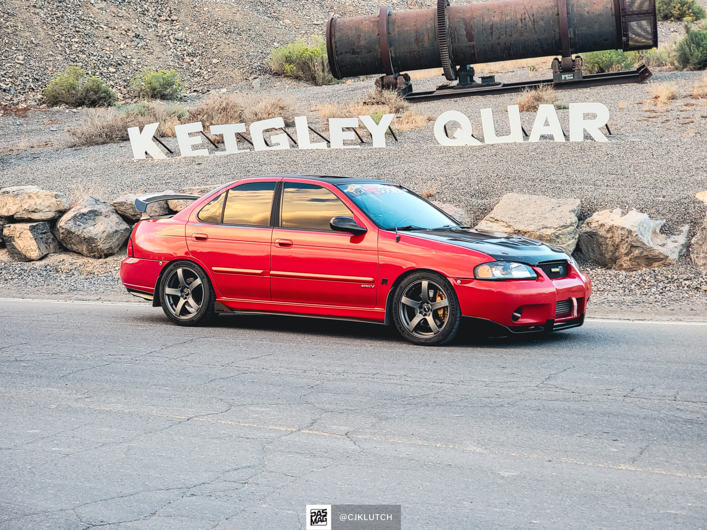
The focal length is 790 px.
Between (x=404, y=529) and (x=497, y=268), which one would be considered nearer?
(x=404, y=529)

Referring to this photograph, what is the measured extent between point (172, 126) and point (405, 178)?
12667mm

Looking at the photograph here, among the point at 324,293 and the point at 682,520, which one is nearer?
the point at 682,520

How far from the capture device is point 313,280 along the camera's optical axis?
26.2 ft

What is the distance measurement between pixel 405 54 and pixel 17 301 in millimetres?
17820

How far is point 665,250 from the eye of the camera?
11273 millimetres

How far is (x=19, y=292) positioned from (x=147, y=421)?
8061 mm

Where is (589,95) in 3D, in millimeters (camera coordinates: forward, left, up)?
(25672, -7710, 5539)

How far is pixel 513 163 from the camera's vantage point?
55.0 ft

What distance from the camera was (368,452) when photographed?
4.61m

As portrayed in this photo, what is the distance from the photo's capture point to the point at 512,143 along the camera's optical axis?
19047mm

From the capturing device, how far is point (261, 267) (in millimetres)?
8289

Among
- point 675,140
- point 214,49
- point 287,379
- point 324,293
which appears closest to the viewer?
point 287,379

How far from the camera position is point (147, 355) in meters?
7.45

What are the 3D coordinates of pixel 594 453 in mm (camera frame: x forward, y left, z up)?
(4523, -1384, -1082)

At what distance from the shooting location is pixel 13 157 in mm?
24969

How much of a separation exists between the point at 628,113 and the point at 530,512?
842 inches

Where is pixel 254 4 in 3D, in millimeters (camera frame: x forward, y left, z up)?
(57719, 7283, 19118)

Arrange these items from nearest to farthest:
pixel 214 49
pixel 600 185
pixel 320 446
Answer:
pixel 320 446
pixel 600 185
pixel 214 49

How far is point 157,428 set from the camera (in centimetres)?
517

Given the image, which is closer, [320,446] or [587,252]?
[320,446]

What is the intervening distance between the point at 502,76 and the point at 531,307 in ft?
100

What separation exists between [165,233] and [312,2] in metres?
56.8
